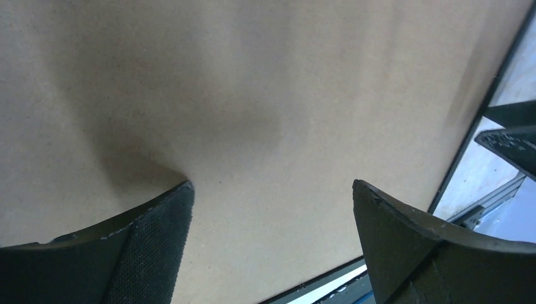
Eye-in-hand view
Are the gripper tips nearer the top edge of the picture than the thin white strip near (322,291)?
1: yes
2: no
1: yes
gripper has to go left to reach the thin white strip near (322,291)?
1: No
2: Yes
1: No
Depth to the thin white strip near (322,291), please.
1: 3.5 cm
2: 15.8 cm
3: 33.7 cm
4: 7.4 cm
3: 33.7 cm
